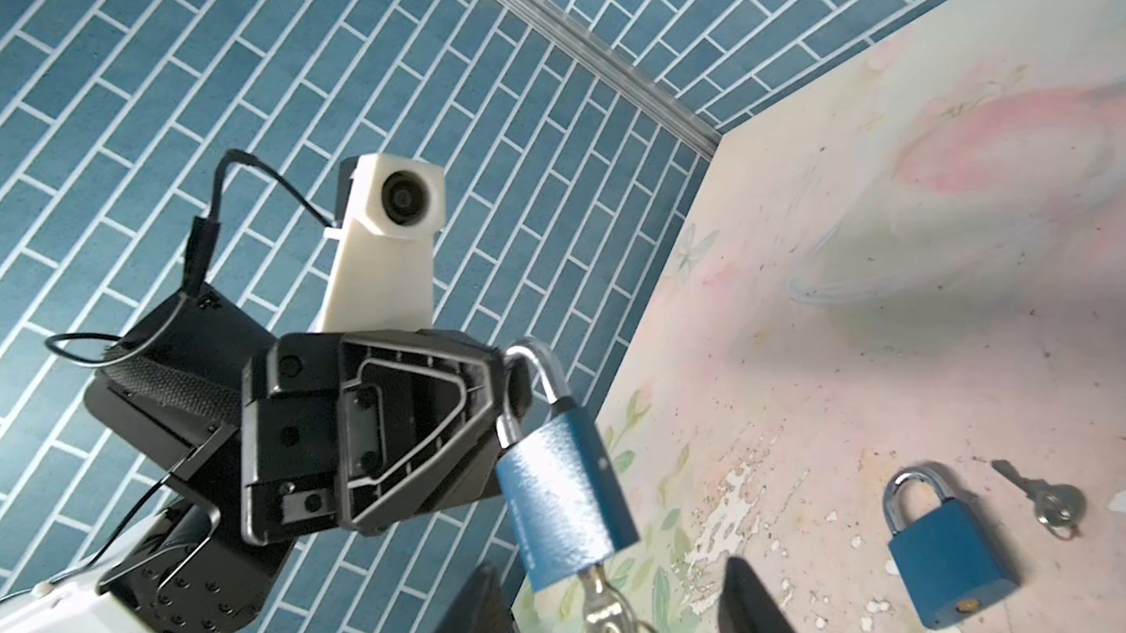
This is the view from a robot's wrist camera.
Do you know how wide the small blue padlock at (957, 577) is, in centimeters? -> 4.4 centimeters.
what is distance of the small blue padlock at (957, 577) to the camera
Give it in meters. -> 0.245 meters.
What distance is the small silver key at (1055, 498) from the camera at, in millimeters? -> 239 millimeters.
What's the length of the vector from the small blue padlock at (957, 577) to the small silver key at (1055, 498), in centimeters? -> 5.5 centimeters.
